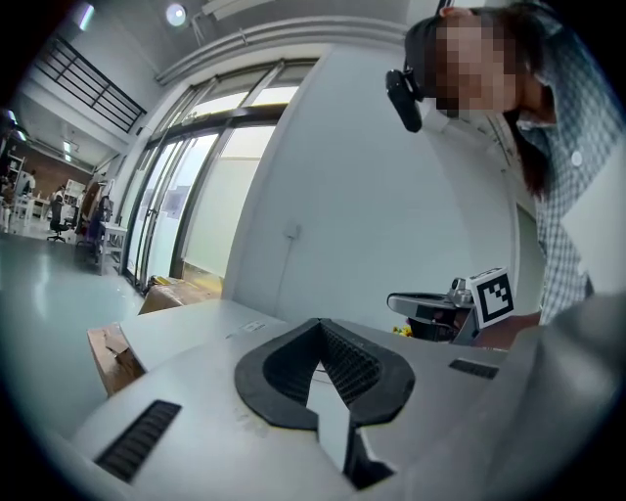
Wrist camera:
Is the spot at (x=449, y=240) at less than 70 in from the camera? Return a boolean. True
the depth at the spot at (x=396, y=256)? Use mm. 802 mm
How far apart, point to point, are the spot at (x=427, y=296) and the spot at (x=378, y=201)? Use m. 0.760 m
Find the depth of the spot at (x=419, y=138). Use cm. 85.8 cm
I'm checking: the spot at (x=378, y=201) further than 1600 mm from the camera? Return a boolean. False
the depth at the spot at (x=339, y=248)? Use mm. 841 mm
